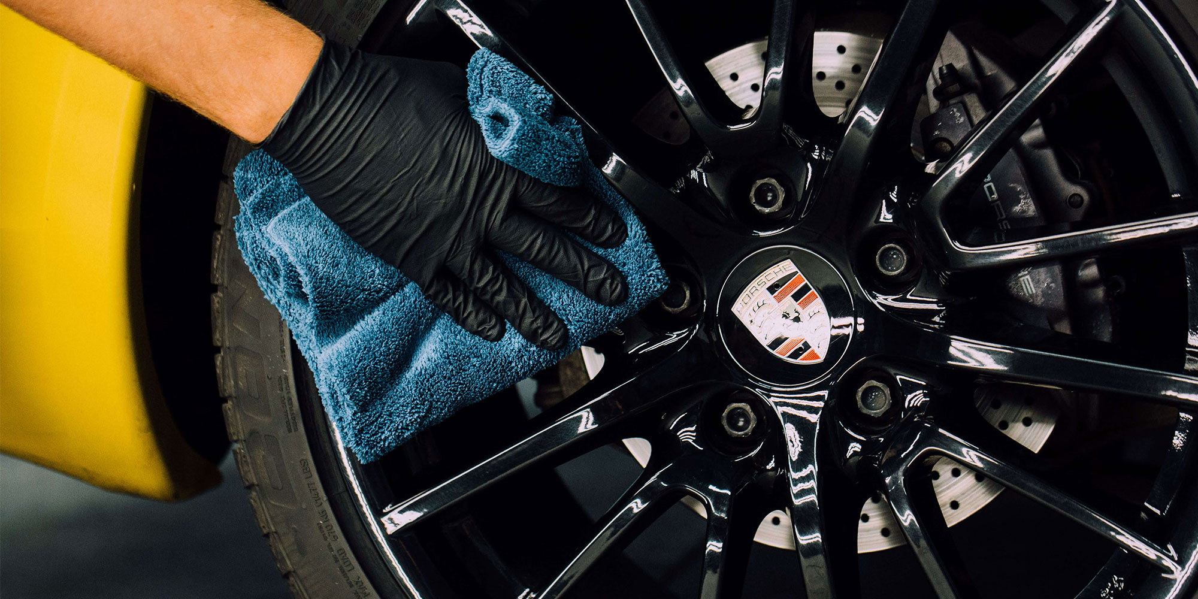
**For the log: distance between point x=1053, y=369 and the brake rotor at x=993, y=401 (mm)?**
122

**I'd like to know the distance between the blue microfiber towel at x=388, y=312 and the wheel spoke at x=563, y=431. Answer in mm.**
112

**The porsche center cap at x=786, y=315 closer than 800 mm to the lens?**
yes

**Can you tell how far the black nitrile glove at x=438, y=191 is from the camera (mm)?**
504

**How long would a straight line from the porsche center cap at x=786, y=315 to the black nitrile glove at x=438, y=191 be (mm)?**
197

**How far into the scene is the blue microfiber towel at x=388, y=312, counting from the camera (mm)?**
515

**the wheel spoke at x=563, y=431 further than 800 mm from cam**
no

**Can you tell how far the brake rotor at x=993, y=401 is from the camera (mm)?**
564

